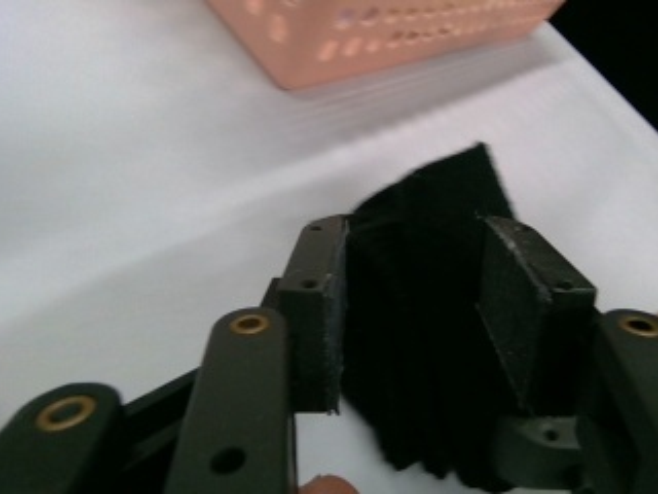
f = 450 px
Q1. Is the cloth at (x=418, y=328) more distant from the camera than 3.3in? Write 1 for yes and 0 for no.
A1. 1

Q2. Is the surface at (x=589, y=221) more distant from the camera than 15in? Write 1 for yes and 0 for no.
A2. 0

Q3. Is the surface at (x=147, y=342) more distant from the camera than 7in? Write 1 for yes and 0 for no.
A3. 0

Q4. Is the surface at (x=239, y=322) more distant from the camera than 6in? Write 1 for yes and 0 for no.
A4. 0

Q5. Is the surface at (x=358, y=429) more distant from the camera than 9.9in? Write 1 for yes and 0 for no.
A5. 0

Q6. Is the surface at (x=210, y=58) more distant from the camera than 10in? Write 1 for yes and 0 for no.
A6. 0

